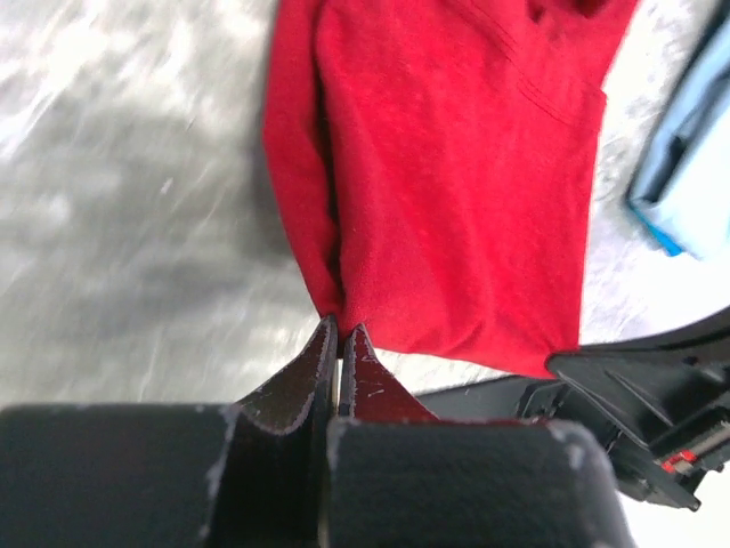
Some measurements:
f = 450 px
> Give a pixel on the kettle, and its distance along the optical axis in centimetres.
There isn't a kettle in this view.
> Point to a dark red t-shirt, then give the depth in centimetres.
(456,171), 23.7 cm
> At which pixel can you see the worktop, and how far away, in centimetres?
(126,228), 15.9 cm
